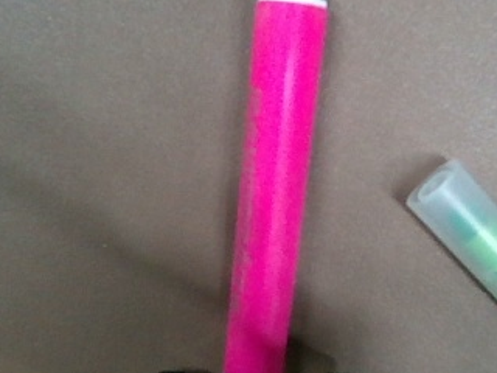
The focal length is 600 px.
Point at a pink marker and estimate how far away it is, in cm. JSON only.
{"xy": [292, 14], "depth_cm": 12.5}
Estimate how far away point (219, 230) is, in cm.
14.8
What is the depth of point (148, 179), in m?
0.146
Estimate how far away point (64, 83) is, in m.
0.142
